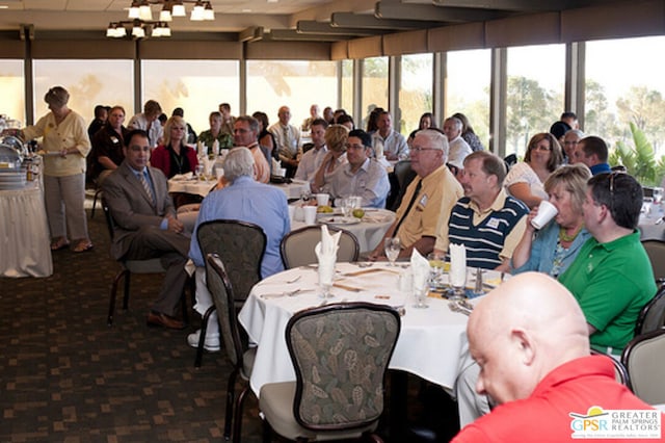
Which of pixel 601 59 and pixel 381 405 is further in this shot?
pixel 601 59

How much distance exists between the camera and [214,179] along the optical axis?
9742 millimetres

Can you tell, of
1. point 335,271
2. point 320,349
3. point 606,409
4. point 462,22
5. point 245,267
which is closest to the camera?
point 606,409

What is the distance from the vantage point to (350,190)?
26.7 feet

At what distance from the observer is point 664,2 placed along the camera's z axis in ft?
29.4

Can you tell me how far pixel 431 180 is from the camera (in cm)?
616

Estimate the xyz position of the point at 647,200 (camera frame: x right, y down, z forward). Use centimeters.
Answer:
(277, -19, 820)

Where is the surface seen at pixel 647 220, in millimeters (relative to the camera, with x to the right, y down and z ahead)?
(2411, -4, 7148)

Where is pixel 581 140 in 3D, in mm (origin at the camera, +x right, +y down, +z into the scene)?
(2031, -657, 7633)

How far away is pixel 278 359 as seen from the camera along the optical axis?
13.6 ft

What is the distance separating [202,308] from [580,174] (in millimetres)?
2725

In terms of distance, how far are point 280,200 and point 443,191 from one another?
41.5 inches

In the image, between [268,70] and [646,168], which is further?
[268,70]

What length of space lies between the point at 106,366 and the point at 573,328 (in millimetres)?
4744

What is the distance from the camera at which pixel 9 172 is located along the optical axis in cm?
842

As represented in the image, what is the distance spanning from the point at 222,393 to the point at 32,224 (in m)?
3.73

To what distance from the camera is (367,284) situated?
4602 mm

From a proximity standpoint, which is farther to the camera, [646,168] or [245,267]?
[646,168]

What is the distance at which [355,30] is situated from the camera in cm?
1606

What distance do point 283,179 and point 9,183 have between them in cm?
256

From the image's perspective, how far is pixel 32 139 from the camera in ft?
35.0

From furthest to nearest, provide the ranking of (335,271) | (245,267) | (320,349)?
(245,267) > (335,271) > (320,349)

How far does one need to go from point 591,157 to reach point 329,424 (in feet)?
14.9
